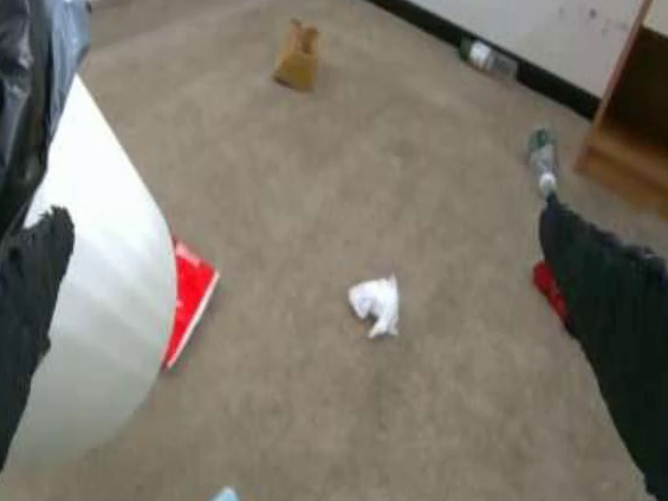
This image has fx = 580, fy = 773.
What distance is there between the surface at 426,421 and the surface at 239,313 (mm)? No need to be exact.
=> 280 millimeters.
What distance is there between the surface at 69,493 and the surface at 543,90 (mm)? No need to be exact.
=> 1532 millimeters.
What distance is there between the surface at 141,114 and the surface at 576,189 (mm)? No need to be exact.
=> 961 millimeters.
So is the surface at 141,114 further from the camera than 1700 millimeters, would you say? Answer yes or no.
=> No.
